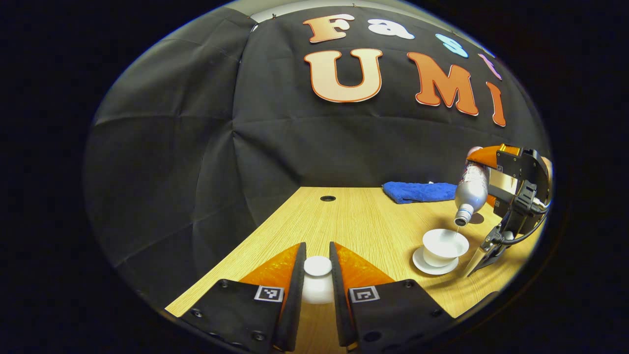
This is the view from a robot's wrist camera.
[request] Tell me the distance from the viewpoint to pixel column 419, row 164.
[reply] 56.6 centimetres from the camera.
[request] Tell me the distance from the viewpoint to pixel column 293, row 158.
[reply] 65.3 centimetres from the camera.
[request] Tell me the distance from the viewpoint to pixel column 255, row 171.
[reply] 64.5 centimetres from the camera.
[request] Tell me the distance from the viewpoint to pixel column 275, row 119.
[reply] 58.9 centimetres from the camera.
[request] Tell me the distance from the viewpoint to pixel column 328, row 183.
[reply] 68.7 centimetres from the camera.
[request] Tell me the distance from the viewpoint to pixel column 262, row 220.
[reply] 74.0 centimetres from the camera.
